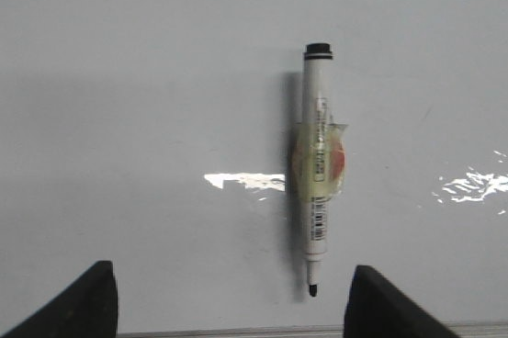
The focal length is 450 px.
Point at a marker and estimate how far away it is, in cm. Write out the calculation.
Position in the image: (320, 157)
Edge pixels: (315, 295), (321, 43)
Size in pixels = sqrt((321 - 315)^2 + (295 - 43)^2) = 252 px
True size: about 13.6 cm
Depth = focal length * true size / size in pixels = 450 * 13.6 / 252 = 24.3 cm
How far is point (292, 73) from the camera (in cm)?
26.0
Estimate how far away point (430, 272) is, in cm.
27.7
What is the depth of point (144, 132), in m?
0.252
